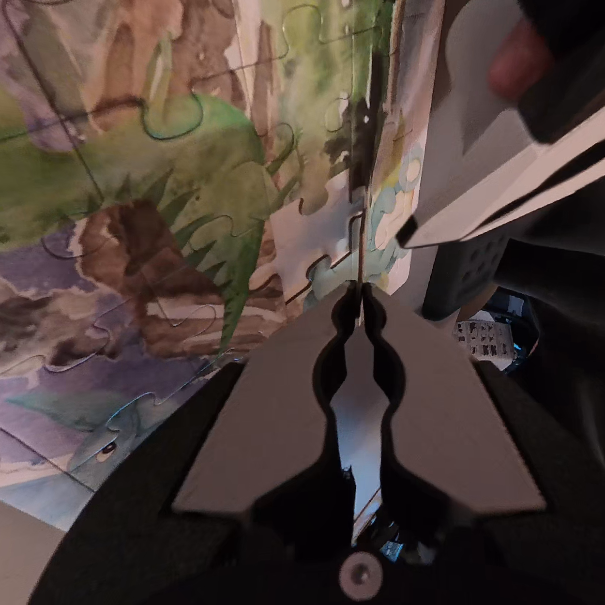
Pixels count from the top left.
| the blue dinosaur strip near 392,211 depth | 208 millimetres |
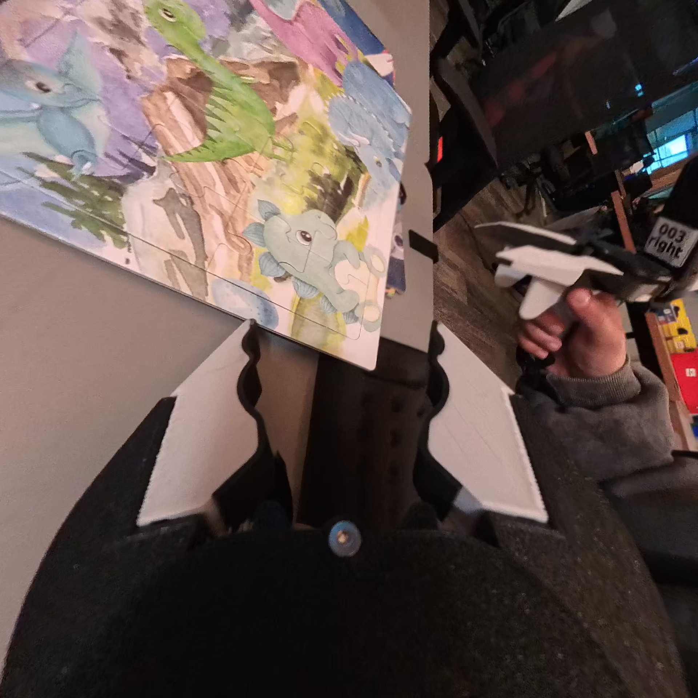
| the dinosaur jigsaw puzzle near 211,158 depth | 165 millimetres |
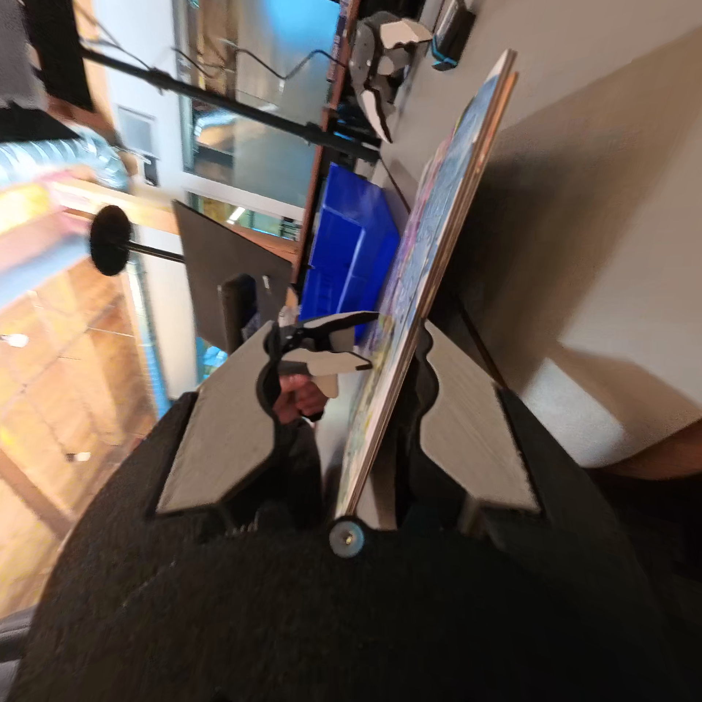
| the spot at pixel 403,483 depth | 218 millimetres |
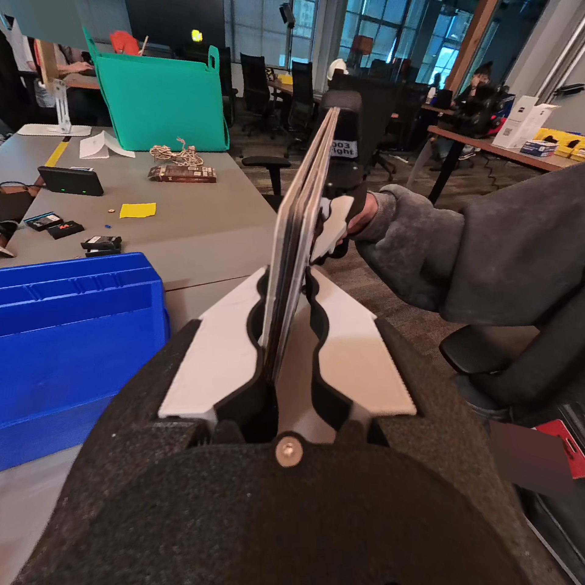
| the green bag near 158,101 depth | 877 millimetres |
